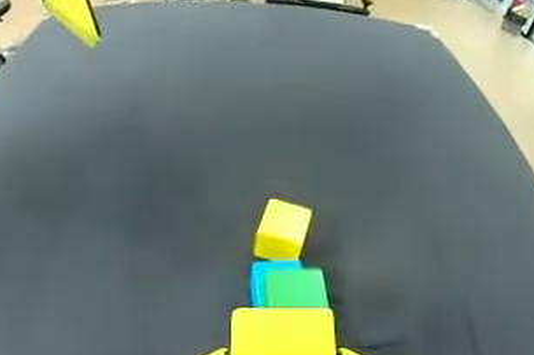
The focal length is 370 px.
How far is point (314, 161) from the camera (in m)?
0.322
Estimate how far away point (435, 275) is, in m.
0.274
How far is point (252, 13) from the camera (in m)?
0.492
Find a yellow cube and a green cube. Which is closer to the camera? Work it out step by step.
Yellow cube: pixel (282, 347), depth ~ 9.8 cm
Green cube: pixel (291, 289), depth ~ 18.2 cm
Depths: 9.8 < 18.2
Closer: yellow cube
